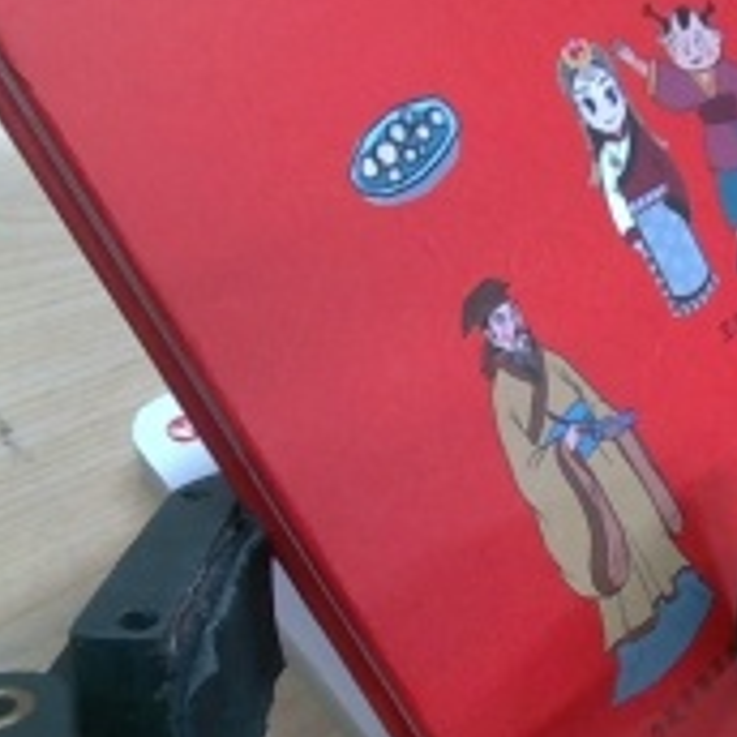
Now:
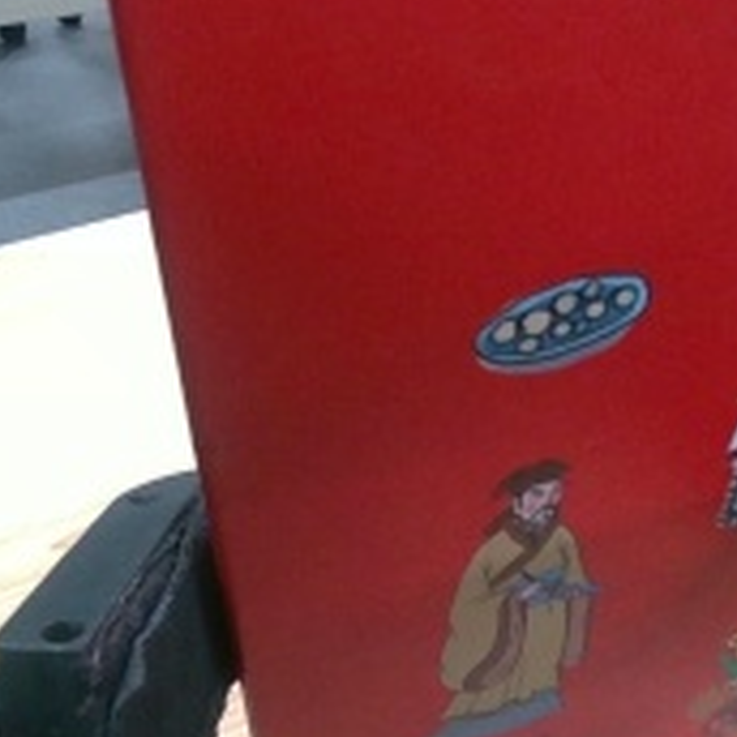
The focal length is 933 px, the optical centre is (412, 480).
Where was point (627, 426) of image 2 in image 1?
moved
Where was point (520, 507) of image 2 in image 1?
moved
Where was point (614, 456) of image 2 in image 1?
moved
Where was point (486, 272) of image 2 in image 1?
moved
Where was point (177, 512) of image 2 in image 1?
on the gripper
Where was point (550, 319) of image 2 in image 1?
moved
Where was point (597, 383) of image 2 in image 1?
moved
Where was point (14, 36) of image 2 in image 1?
out of view
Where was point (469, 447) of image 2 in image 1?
moved
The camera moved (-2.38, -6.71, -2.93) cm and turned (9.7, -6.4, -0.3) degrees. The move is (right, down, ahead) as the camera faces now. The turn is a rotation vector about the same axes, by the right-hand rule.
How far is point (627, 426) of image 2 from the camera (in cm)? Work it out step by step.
Match in image 1: it moved, so can't triangulate
Estimated depth: about 8.6 cm
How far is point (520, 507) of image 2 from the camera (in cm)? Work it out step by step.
Match in image 1: it moved, so can't triangulate
Estimated depth: about 8.8 cm
